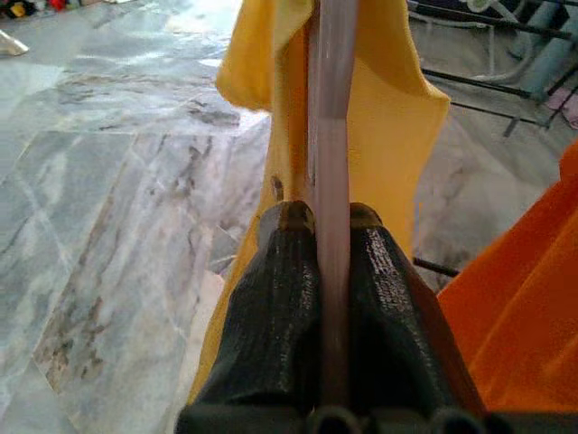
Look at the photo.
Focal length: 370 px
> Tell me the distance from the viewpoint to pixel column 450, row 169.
107 centimeters or so.
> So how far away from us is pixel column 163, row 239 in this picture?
Approximately 92 centimeters.
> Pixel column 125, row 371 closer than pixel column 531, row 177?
yep
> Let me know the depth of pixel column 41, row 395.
It's roughly 70 centimeters from the lens.
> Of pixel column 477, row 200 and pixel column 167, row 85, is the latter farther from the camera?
yep
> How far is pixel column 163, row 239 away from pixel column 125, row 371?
Around 31 centimeters, point to point.
